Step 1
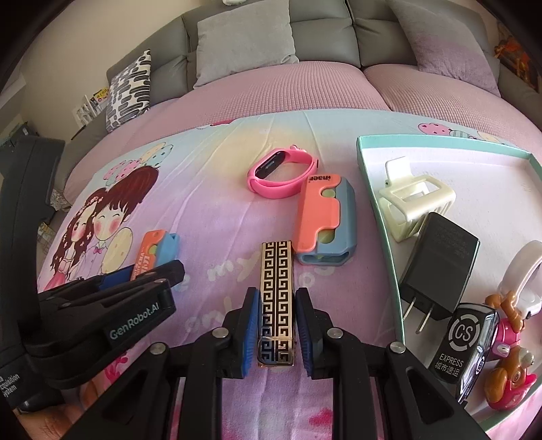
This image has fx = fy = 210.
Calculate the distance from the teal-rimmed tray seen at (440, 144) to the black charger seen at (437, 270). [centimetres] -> 14.2
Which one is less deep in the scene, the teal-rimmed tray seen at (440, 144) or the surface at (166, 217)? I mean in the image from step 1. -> teal-rimmed tray seen at (440, 144)
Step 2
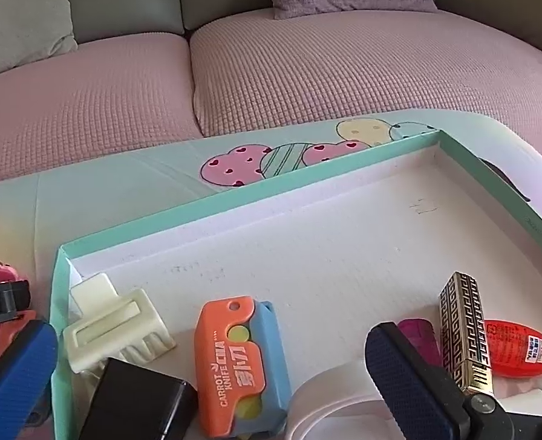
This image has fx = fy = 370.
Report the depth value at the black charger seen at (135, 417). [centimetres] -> 13.2
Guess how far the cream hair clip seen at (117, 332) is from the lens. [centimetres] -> 15.9
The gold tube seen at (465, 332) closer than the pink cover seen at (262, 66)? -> yes
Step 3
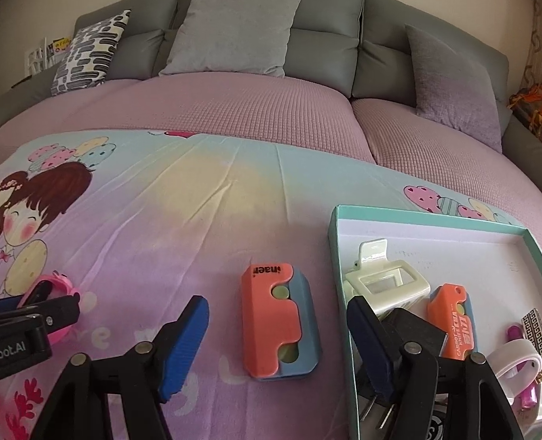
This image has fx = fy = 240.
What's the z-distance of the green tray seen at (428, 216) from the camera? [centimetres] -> 18.4
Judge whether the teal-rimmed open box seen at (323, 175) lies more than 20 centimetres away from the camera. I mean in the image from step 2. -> yes
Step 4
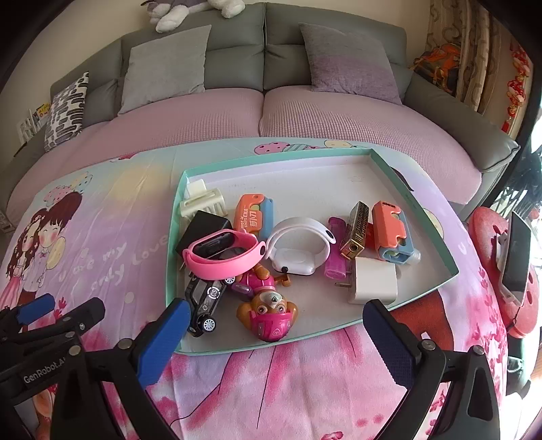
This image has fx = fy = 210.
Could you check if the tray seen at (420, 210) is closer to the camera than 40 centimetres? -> yes
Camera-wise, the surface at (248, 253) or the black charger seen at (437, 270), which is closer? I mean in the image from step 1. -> black charger seen at (437, 270)
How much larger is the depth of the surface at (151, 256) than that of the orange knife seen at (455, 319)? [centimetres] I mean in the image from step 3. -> 4.8
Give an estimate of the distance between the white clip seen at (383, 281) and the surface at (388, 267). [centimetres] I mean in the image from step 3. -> 1.4
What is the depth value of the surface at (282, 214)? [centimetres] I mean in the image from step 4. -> 24.4
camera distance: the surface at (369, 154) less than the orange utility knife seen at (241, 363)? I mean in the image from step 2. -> no
